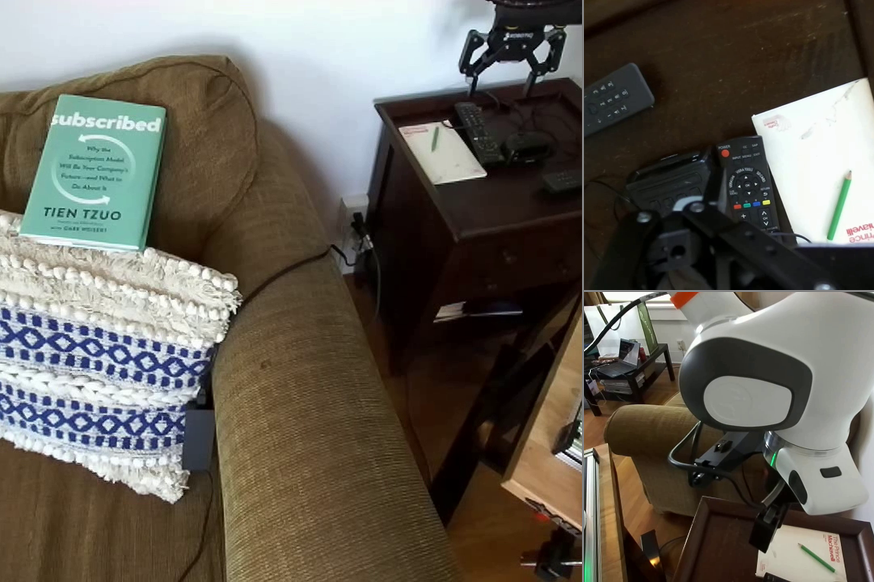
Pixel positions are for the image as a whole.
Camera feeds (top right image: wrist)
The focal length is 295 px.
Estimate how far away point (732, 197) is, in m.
0.32
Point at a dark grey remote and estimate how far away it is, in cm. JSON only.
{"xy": [585, 113], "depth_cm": 30.9}
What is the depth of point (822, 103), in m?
0.31
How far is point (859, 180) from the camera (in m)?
0.32
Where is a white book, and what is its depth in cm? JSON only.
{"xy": [819, 141], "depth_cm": 31.7}
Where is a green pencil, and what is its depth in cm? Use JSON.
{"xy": [840, 205], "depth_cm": 32.8}
